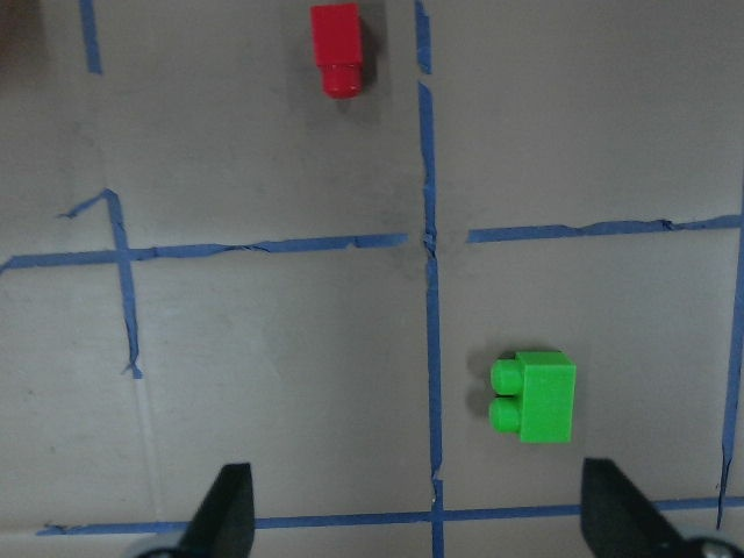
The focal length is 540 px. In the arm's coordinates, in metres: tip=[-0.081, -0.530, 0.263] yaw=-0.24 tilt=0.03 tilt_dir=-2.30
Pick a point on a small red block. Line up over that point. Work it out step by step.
Small red block: at (337, 28)
Spot straight below the gripper: (394, 306)
Offset right in the image ≈ -0.034 m
Offset up in the image ≈ 0.194 m
Image right, in the arm's axes = (cos(yaw), sin(yaw)) = (cos(-0.24), sin(-0.24)) = (0.971, -0.238)
Image up, in the arm's axes = (-sin(yaw), cos(yaw)) = (0.238, 0.971)
Move = offset right × image right + offset up × image up = -0.034 × (0.971, -0.238) + 0.194 × (0.238, 0.971) = (0.013, 0.196) m
New position = tip + move = (-0.081, -0.530) + (0.013, 0.196) = (-0.068, -0.334) m
Distance to move = √(0.013² + 0.196²) = 0.196 m
Already lined up (within 0.02 m)? 0.196 ≥ 0.02, so no
